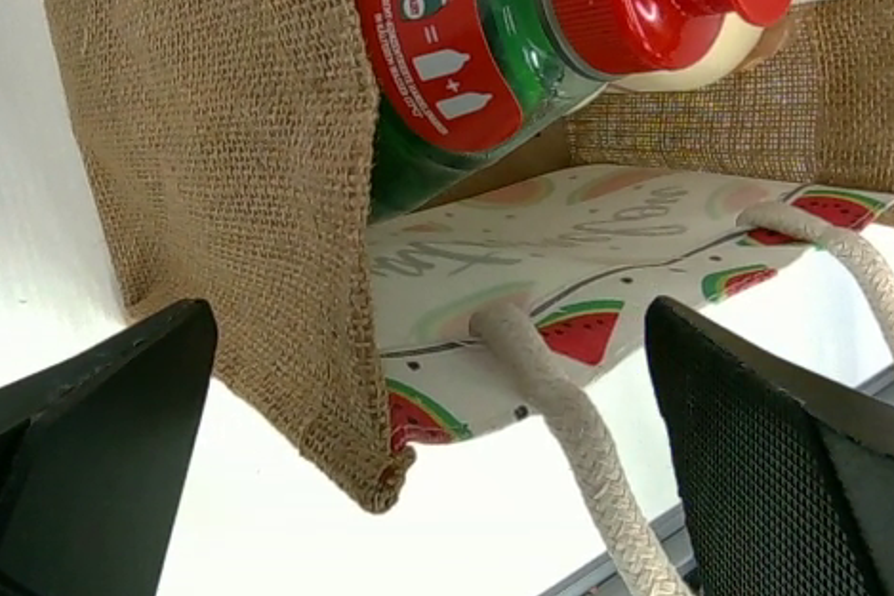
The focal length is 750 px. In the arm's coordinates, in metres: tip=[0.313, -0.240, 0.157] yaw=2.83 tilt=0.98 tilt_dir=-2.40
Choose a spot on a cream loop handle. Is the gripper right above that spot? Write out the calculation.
Cream loop handle: pixel (504, 326)
Where the gripper would land: (191, 257)
Offset right in the picture ≈ 0.022 m
Offset up in the picture ≈ -0.004 m
Picture right, in the arm's axes = (cos(yaw), sin(yaw)) = (cos(2.83), sin(2.83)) = (-0.952, 0.307)
Picture up, in the arm's axes = (-sin(yaw), cos(yaw)) = (-0.307, -0.952)
Move = offset right * picture right + offset up * picture up = 0.022 * (-0.952, 0.307) + (-0.004) * (-0.307, -0.952) = (-0.020, 0.011) m
New position = tip + move = (0.313, -0.240) + (-0.020, 0.011) = (0.293, -0.229) m
Length of the move = sqrt((-0.020)^2 + 0.011^2) = 0.023 m
Lined up (within 0.02 m)? 0.023 >= 0.02, so no
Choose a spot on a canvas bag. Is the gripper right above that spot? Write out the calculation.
Canvas bag: pixel (223, 98)
Where the gripper would land: (191, 257)
Offset right in the picture ≈ -0.027 m, after correcting for the viewing angle (in raw pixels, the point is right of the landing spot)
Offset up in the picture ≈ 0.046 m
Picture right, in the arm's axes = (cos(yaw), sin(yaw)) = (cos(2.83), sin(2.83)) = (-0.952, 0.307)
Picture up, in the arm's axes = (-sin(yaw), cos(yaw)) = (-0.307, -0.952)
Move = offset right * picture right + offset up * picture up = -0.027 * (-0.952, 0.307) + 0.046 * (-0.307, -0.952) = (0.012, -0.052) m
New position = tip + move = (0.313, -0.240) + (0.012, -0.052) = (0.325, -0.292) m
Length of the move = sqrt(0.012^2 + (-0.052)^2) = 0.053 m
Lined up (within 0.02 m)? 0.053 >= 0.02, so no
